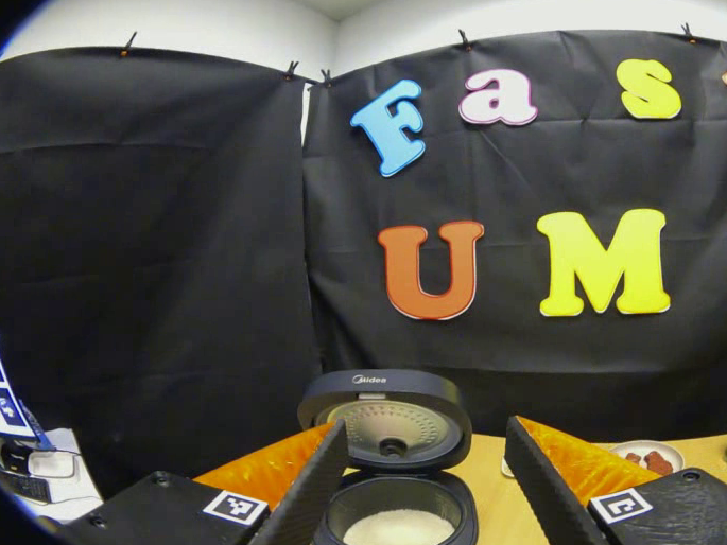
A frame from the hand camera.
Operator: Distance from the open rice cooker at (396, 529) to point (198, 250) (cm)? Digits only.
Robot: 90.2
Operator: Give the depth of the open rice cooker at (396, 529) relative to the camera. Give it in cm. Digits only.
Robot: 38.3
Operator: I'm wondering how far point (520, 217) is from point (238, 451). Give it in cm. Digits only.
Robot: 117.0
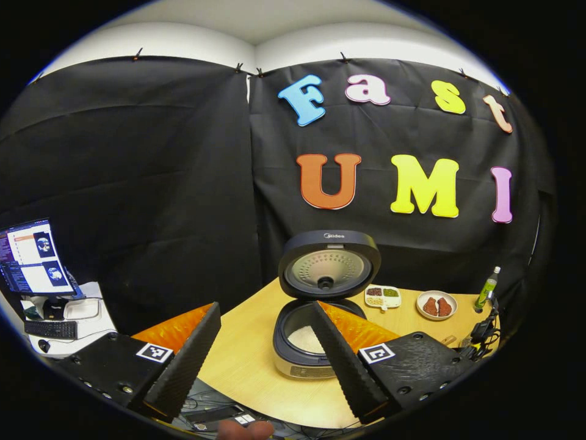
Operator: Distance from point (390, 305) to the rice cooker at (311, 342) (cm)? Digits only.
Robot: 35.4
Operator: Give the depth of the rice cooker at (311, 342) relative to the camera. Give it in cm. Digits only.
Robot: 40.4
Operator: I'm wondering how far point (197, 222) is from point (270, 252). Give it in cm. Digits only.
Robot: 47.6
